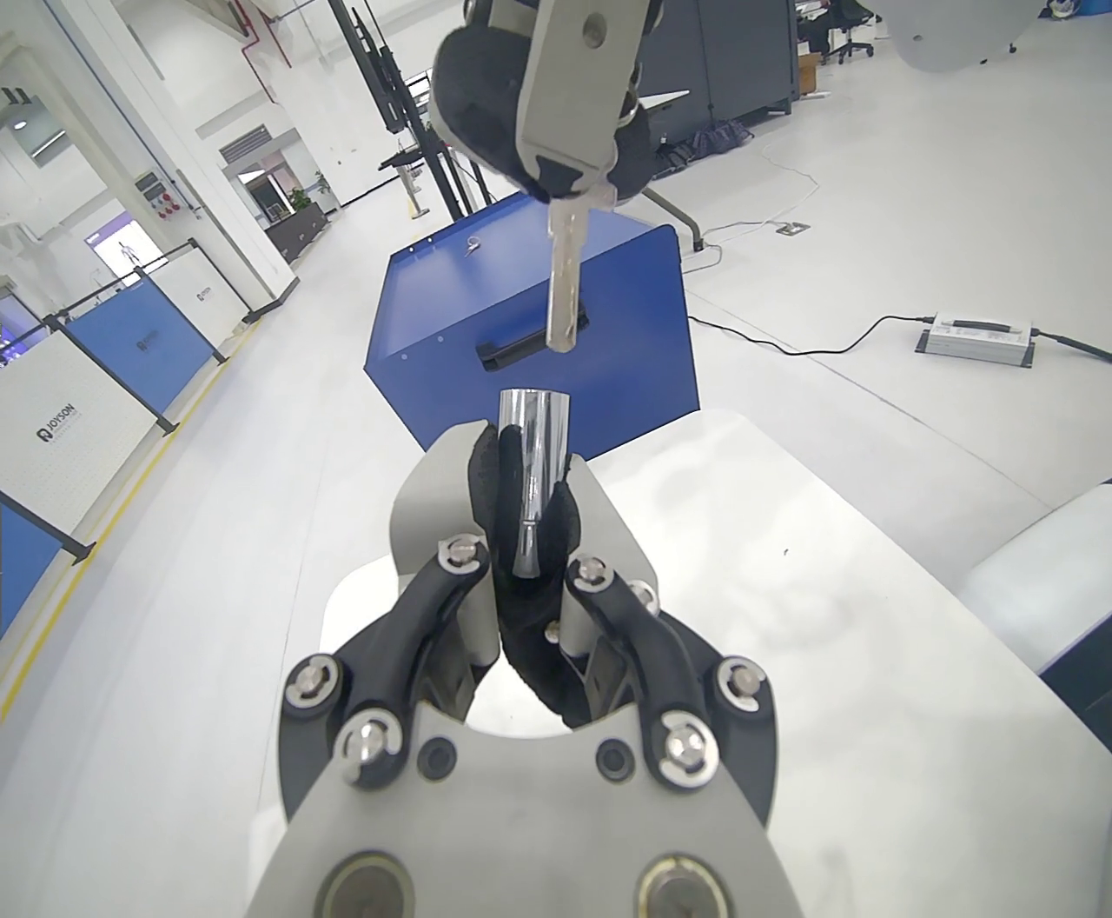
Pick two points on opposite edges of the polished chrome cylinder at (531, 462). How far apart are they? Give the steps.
True span ≈ 5.0 cm
Endpoints: (527, 577), (535, 389)
Span in pixels = √((535 - 527)² + (577 - 389)²) = 188 px
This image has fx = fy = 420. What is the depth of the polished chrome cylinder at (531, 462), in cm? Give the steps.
Distance = focal length × true span / span in pixels = 420 × 5.0 / 188 = 11.2 cm
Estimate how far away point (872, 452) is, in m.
1.098
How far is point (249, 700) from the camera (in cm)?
126.4
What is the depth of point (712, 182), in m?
3.184
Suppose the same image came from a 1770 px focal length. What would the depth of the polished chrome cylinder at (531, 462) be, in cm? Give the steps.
Distance = focal length × true span / span in pixels = 1770 × 5.0 / 188 = 47.1 cm
